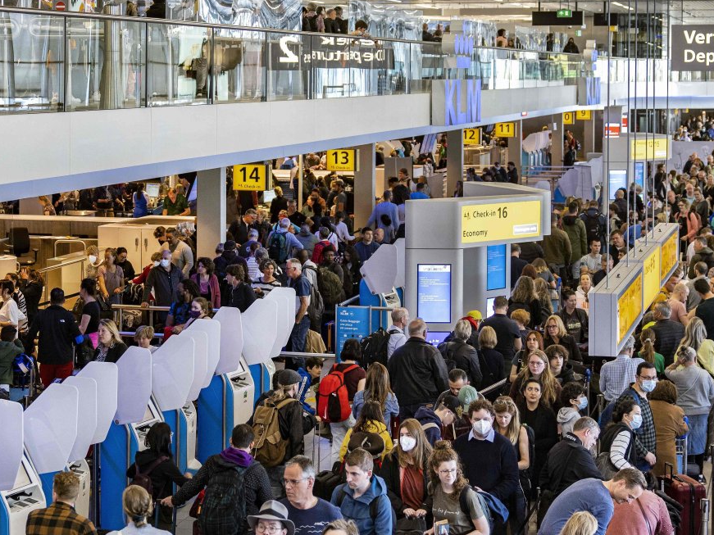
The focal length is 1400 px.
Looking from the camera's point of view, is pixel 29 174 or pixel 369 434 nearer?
pixel 369 434

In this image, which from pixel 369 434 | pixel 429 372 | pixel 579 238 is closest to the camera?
pixel 369 434

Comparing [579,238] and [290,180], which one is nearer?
[579,238]

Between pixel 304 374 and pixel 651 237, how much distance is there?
402 cm

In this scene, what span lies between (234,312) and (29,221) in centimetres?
1235

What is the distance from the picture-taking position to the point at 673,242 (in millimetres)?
14449

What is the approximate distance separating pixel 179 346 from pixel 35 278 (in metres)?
9.07

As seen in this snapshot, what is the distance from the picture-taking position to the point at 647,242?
12.7 meters

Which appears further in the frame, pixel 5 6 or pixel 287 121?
pixel 287 121

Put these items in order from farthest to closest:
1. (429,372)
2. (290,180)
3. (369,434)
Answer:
(290,180)
(429,372)
(369,434)

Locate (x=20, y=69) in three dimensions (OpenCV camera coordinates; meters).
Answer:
(-3.03, -1.79, 12.47)

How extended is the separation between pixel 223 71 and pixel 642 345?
265 inches

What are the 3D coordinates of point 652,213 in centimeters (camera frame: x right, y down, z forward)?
(446, -81, 2153)

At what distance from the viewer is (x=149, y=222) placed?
23.6m

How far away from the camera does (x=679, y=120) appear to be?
2806 inches

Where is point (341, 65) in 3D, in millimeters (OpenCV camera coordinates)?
(-238, -3024, 21081)

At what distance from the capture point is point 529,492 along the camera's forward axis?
411 inches

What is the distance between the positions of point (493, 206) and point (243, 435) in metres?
7.82

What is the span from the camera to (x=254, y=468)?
8608 mm

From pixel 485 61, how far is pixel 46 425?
23.0 meters

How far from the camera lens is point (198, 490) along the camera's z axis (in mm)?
8621

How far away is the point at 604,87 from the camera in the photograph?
162 feet

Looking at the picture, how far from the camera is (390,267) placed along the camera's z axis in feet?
56.5
